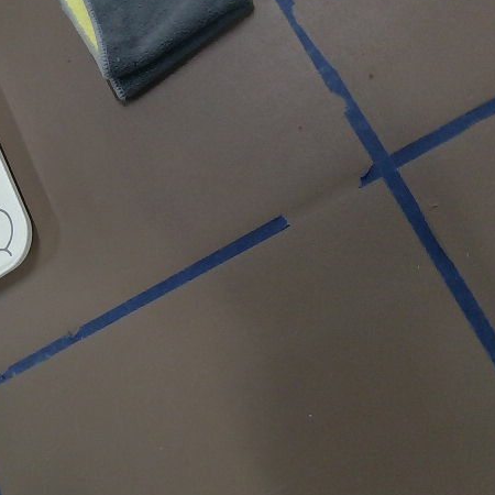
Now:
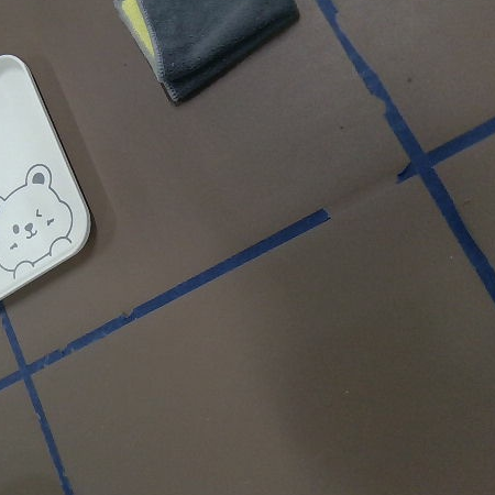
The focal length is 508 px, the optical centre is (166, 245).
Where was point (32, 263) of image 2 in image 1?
out of view
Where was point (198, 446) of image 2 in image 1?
[151, 477]
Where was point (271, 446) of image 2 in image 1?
[230, 476]
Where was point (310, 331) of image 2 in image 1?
[270, 349]
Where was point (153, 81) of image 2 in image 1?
[99, 78]
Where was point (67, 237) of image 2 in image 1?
[7, 248]
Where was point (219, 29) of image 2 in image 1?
[168, 21]
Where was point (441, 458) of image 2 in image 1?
[412, 486]
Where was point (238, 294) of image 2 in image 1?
[192, 309]
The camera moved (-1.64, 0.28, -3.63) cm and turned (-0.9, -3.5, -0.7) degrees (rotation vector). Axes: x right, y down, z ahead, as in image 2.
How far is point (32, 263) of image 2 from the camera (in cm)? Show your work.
Match in image 1: out of view, so can't triangulate
Estimated depth ~ 50.0 cm
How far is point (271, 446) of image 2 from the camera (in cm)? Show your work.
Match in image 1: (230, 476)
Lens distortion: small
Without the rotation = (230, 476) rotated by (0.9, 3.5, 0.7) degrees = (258, 470)
Parallax in y = 470 - 446 = 24 px
Pixels from centre = 470 - 245 = 225 px
Depth = (focal length * move down - pixels from centre * move ahead) / parallax = (508 * 0.28 - 225 * (-3.63)) / 24 = (142.24 - (-816.75)) / 24 = 958.99 / 24 = 40.0 cm
